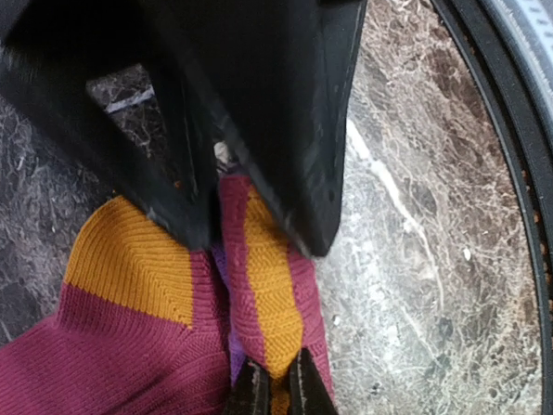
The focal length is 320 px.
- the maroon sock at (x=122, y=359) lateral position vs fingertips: Left: 5.6 centimeters.
